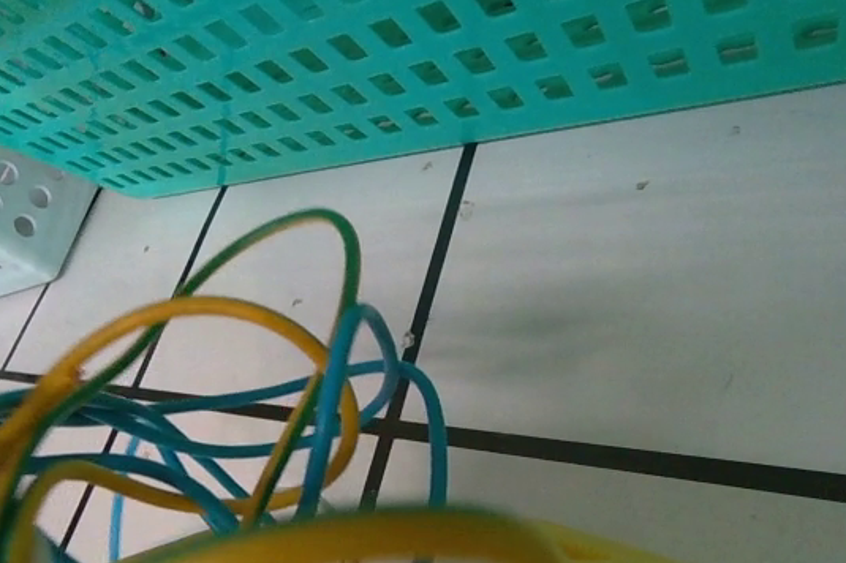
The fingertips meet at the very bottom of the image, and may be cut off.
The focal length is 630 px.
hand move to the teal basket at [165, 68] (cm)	left by 5 / up by 6 / forward by 9
